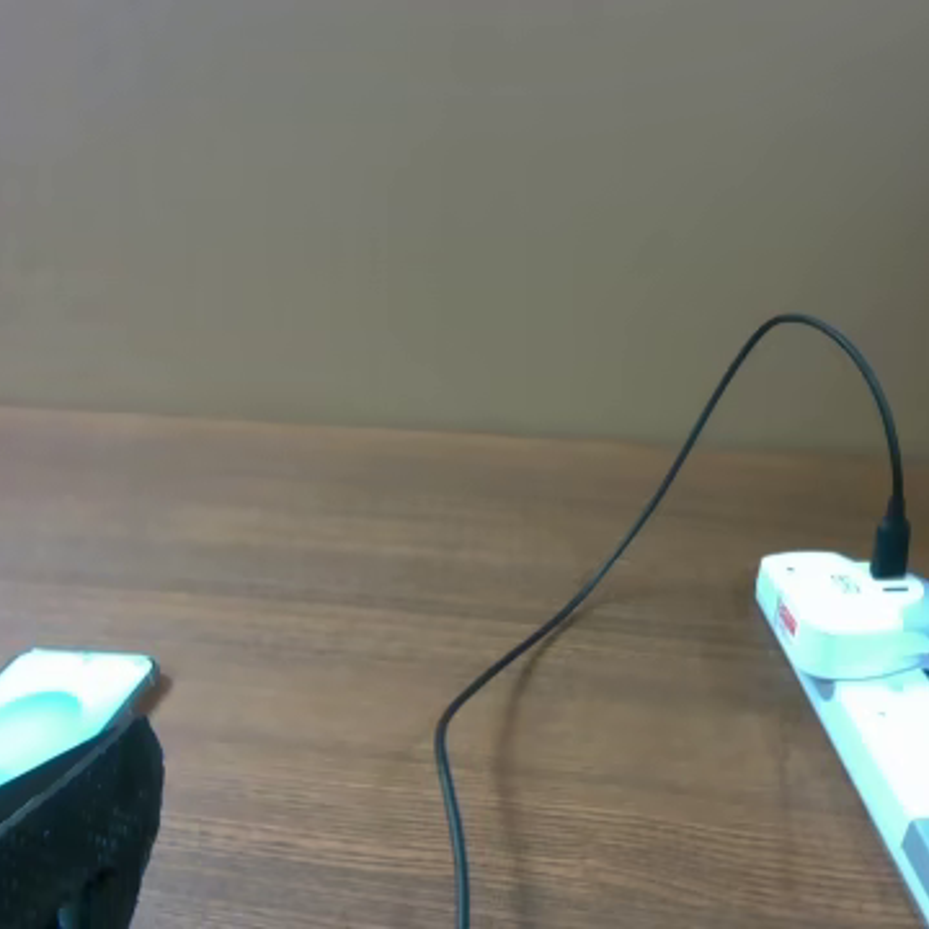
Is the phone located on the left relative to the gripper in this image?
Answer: yes
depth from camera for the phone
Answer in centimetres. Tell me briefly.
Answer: The z-distance from the camera to the phone is 35.7 centimeters.
